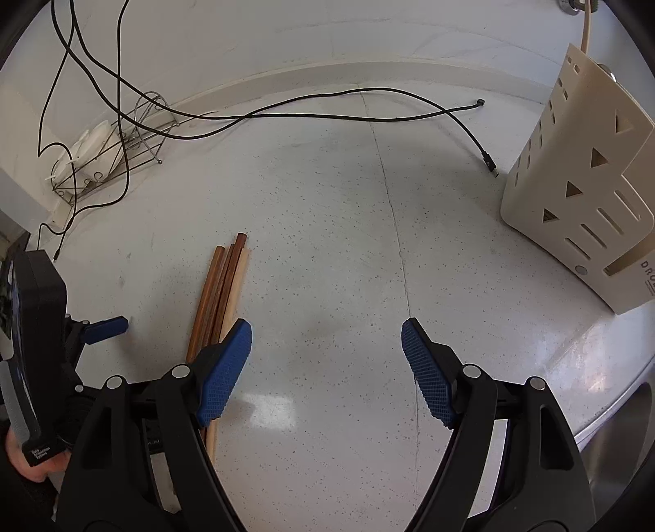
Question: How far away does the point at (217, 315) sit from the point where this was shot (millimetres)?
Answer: Around 187 millimetres.

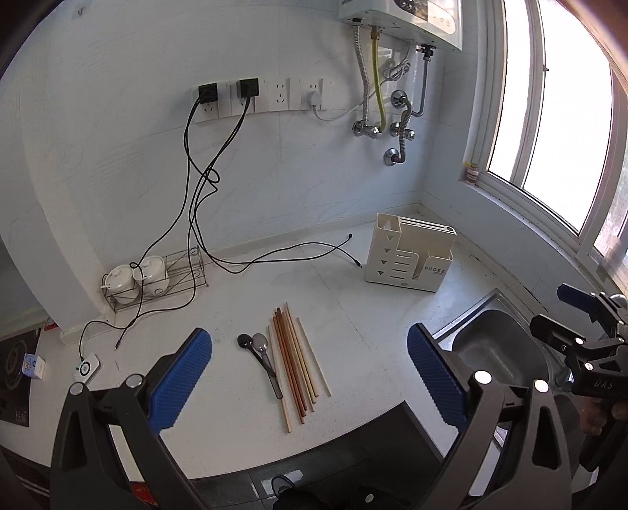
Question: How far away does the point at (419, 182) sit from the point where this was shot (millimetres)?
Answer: Around 861 millimetres.

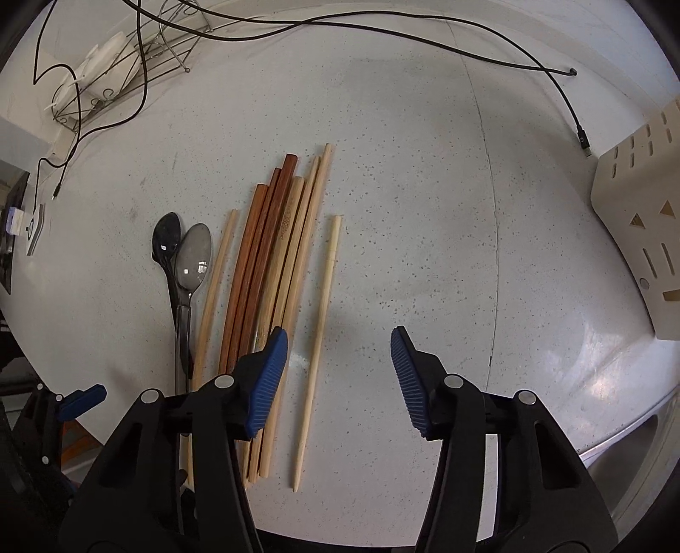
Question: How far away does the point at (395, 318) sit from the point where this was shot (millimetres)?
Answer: Around 149 millimetres.

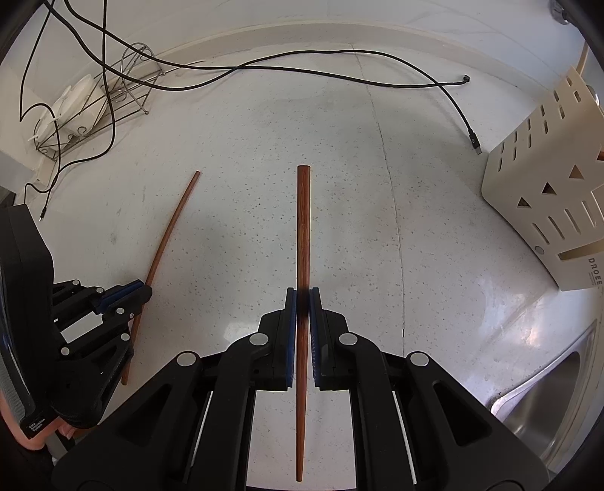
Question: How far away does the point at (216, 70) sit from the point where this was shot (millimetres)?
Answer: Around 246 millimetres.

